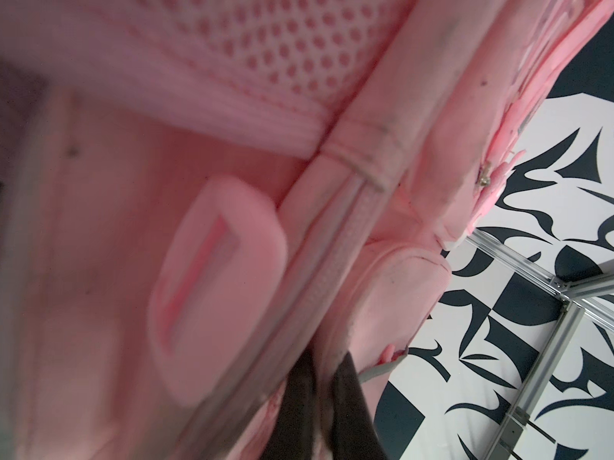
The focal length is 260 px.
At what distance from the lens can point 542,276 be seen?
69.0 cm

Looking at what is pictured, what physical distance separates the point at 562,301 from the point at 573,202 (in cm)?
33.9

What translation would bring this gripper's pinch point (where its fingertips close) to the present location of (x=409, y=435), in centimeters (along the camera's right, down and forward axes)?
(26.1, 44.4, 57.0)

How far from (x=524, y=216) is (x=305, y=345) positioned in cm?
74.3

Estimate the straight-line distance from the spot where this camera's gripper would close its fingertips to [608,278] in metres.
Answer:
0.791

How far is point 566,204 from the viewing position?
501 mm

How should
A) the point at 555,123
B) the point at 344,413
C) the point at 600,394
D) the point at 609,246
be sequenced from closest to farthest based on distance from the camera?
1. the point at 344,413
2. the point at 555,123
3. the point at 609,246
4. the point at 600,394

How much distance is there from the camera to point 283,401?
0.070m

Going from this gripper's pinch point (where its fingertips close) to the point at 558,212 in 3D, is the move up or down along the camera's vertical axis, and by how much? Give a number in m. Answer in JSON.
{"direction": "up", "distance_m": 0.082}

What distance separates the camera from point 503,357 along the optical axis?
0.670 meters

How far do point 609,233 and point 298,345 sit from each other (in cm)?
72.4

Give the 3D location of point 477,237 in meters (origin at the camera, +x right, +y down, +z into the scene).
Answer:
(0.521, 0.021, 0.763)

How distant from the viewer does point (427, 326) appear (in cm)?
73.5

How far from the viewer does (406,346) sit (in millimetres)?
176

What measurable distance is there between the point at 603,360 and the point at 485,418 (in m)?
0.321

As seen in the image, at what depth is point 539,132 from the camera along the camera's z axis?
1.407 feet

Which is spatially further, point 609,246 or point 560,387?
point 560,387

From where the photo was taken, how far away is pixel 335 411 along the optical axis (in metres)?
0.069

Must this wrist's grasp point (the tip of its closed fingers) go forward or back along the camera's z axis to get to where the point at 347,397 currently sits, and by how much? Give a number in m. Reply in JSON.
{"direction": "back", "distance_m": 0.025}

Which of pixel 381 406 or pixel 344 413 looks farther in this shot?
pixel 381 406

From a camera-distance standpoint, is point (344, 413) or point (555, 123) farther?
point (555, 123)

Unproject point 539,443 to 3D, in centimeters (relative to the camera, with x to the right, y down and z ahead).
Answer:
(54.3, 46.5, 59.2)

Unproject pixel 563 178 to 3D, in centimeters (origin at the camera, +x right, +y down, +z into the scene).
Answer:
(49.0, -9.1, 46.4)

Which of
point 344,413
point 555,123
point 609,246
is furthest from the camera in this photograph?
point 609,246

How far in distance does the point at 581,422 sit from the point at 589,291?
0.287m

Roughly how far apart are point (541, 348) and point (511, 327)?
75 millimetres

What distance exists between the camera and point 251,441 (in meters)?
0.101
